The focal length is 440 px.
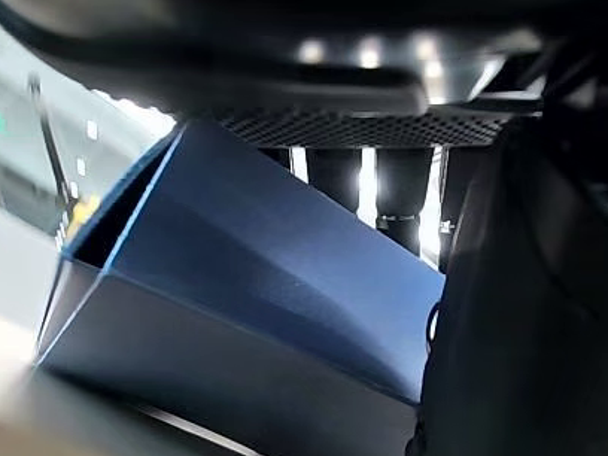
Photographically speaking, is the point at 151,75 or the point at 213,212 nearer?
the point at 151,75

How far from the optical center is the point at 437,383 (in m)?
0.062

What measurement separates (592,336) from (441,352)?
0.022 meters

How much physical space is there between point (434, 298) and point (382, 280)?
0.053 feet

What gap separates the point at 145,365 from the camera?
105mm

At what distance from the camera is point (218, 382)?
0.104 m

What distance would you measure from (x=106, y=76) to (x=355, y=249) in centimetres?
6.8

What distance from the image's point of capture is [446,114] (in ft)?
0.235

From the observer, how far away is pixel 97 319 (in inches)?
3.76

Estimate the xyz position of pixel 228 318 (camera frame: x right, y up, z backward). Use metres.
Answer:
(-0.015, -0.018, -0.090)

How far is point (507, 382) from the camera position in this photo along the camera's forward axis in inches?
1.96

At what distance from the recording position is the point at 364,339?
10.0 cm

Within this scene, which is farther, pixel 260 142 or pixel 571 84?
pixel 260 142

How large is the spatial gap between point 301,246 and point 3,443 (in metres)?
0.077

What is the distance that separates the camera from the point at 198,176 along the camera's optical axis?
0.101 meters

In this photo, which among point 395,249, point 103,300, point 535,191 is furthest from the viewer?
point 395,249

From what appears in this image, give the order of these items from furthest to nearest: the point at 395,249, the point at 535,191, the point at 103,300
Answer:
the point at 395,249 → the point at 103,300 → the point at 535,191

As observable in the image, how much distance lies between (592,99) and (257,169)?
75mm

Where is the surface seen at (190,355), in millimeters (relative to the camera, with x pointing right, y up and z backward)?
(-25, -28, -99)

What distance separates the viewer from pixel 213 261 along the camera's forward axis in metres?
0.094

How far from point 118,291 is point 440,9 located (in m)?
0.073

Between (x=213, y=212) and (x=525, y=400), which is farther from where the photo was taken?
(x=213, y=212)

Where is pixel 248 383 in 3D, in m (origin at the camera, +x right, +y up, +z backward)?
(-0.013, -0.036, -0.103)
